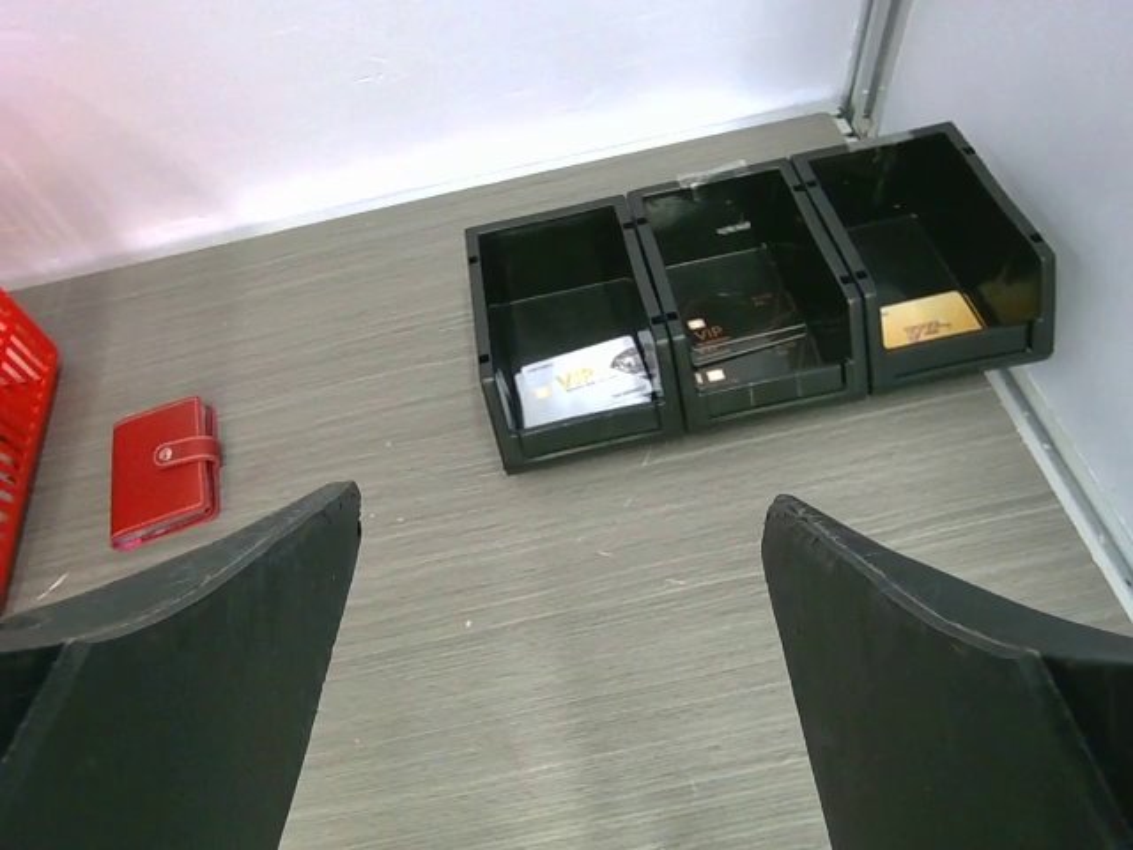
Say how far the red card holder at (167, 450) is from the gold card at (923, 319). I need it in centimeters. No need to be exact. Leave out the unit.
55
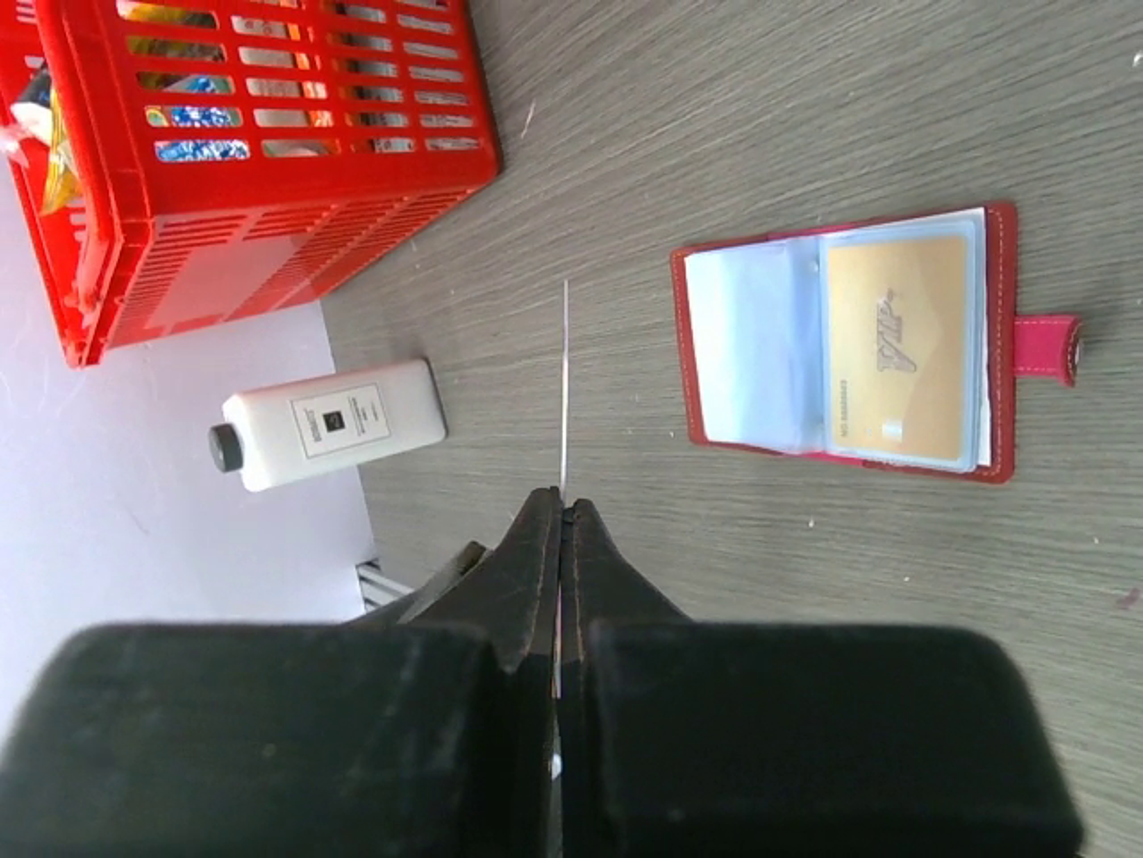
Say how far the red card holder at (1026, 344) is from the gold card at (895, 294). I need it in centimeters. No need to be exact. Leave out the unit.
5
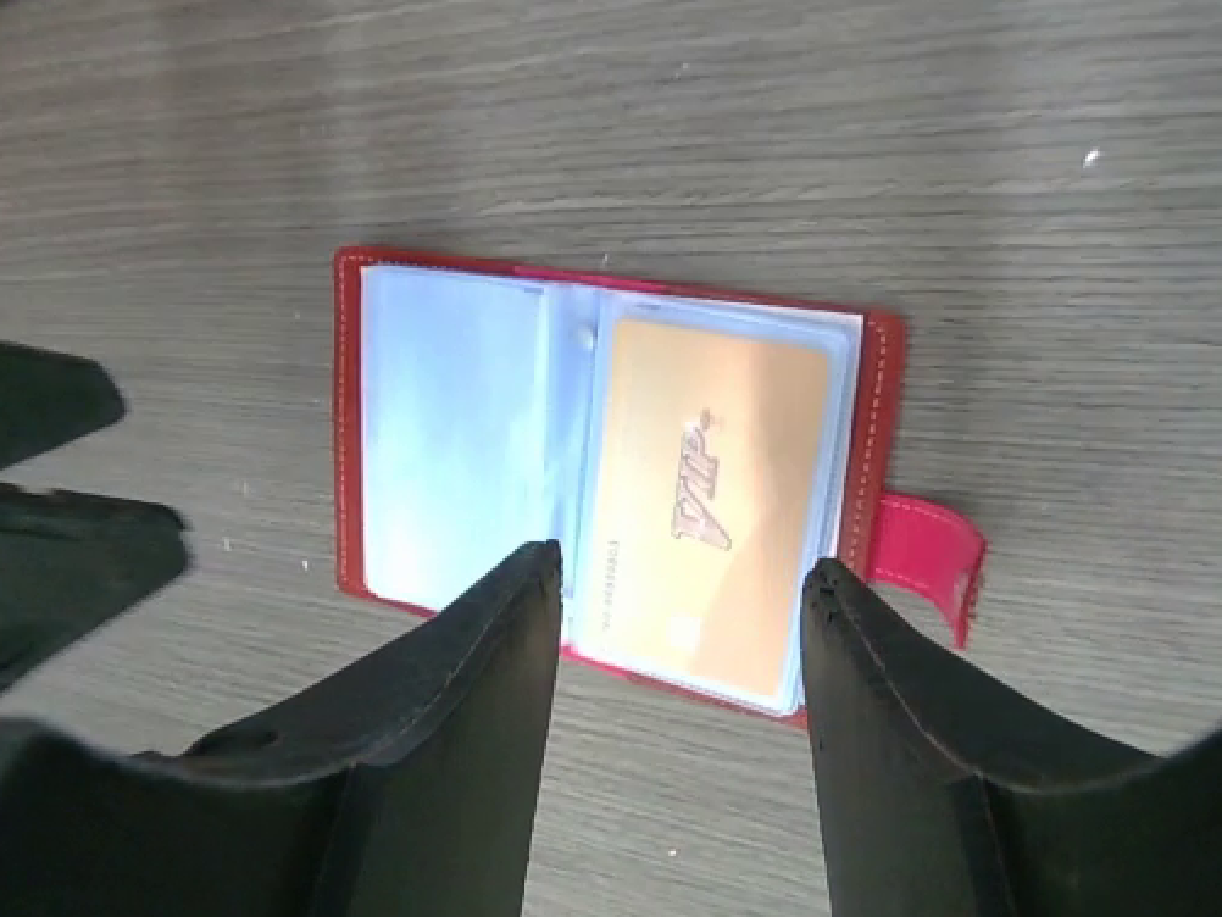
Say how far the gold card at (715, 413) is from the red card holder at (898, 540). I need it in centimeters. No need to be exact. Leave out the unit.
5
